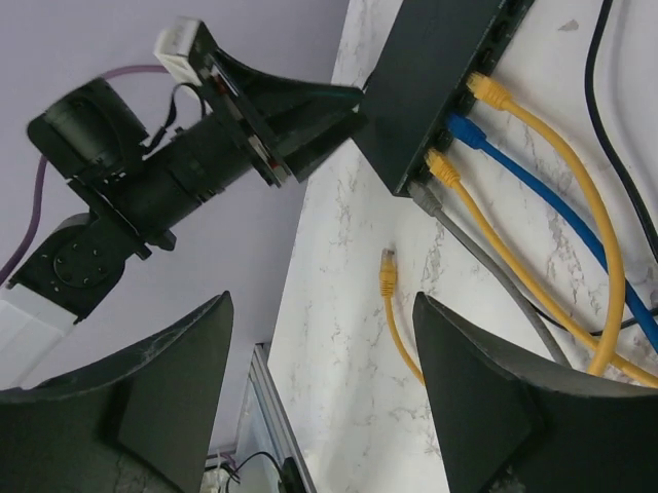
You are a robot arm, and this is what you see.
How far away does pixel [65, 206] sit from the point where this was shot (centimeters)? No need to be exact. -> Around 49 centimeters
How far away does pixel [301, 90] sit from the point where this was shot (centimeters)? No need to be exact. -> Around 31 centimeters
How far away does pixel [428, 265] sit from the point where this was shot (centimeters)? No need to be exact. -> Around 32 centimeters
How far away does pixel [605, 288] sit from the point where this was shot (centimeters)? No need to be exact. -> Around 20 centimeters
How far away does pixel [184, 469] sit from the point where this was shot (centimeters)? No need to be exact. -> Around 10 centimeters
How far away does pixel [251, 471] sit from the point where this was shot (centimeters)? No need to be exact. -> Around 73 centimeters
